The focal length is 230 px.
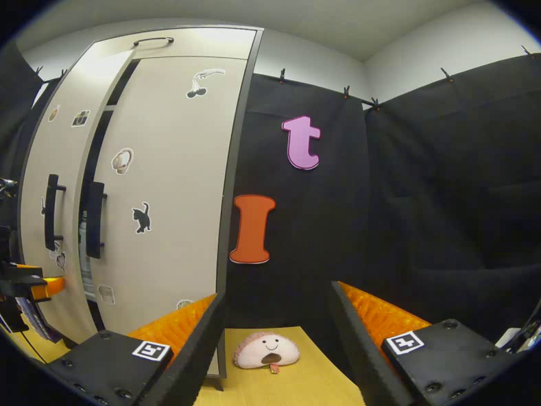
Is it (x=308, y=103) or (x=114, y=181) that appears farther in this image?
(x=308, y=103)

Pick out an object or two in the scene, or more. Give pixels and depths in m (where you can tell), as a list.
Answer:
- desk (304, 398)
- plush toy (266, 351): 0.500 m

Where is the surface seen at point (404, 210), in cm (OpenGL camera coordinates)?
(58.1, -3.9, -83.0)

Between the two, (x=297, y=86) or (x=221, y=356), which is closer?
(x=221, y=356)

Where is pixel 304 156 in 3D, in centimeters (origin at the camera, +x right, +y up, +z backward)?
(14.7, 22.8, -91.5)

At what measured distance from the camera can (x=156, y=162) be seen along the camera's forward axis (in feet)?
1.045

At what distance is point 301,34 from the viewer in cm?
151.9

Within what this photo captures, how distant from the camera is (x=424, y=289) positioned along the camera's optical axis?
0.664m

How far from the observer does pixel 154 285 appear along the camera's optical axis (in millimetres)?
302

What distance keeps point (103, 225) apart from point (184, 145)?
20.7cm

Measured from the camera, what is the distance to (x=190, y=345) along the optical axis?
0.077 m

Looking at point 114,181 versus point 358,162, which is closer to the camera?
point 114,181

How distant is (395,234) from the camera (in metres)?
0.843

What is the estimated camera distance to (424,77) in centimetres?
97.8

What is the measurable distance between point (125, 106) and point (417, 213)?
1.035 meters

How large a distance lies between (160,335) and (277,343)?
0.597 meters

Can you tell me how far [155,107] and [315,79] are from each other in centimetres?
148.1

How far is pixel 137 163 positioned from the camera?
311 millimetres
